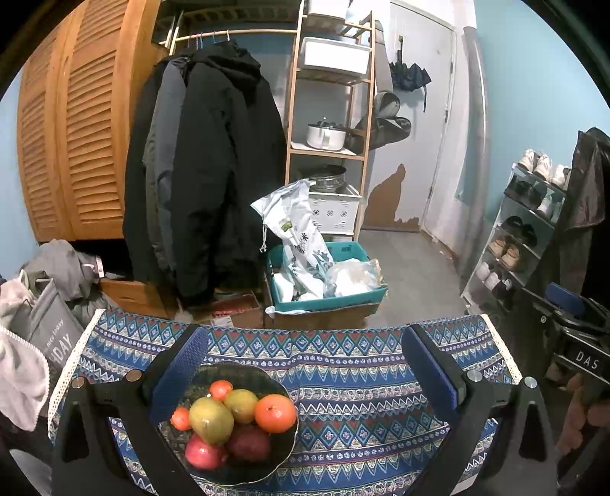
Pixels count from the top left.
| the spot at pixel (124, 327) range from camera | 434 mm. |
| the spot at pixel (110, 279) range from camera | 756 mm. |
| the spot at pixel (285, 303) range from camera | 619 mm. |
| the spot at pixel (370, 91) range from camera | 672 mm. |
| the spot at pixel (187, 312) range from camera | 927 mm. |
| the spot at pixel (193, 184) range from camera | 519 mm. |
